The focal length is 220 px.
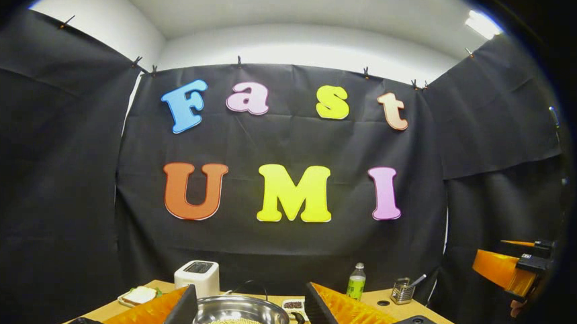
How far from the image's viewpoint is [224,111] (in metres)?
1.028

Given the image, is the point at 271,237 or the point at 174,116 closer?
the point at 271,237

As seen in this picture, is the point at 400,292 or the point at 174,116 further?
the point at 174,116

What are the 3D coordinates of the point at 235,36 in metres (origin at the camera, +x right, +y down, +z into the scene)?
(-0.337, -1.095, 1.323)

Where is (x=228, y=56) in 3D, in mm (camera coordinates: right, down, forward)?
(-348, -799, 1211)

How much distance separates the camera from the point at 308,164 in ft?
3.224

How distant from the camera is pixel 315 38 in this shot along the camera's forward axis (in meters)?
1.351

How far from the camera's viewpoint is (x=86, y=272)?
1.523 feet

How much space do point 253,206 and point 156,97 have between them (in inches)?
35.12

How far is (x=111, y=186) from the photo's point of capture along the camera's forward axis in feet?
2.441

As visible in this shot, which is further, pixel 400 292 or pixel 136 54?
pixel 136 54

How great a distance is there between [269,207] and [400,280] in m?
0.649

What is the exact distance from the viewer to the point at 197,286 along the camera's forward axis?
1.589ft

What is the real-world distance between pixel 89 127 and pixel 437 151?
5.849 feet

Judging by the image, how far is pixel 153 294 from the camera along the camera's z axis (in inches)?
18.05

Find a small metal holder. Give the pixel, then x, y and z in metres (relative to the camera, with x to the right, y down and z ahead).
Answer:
(402, 291), at (0.430, 0.479, 0.544)

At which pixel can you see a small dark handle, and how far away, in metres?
[297, 316], 0.485 metres

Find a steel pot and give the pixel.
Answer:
(237, 322)

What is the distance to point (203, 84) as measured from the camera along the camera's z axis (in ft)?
3.515

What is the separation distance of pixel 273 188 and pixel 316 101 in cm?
57.1
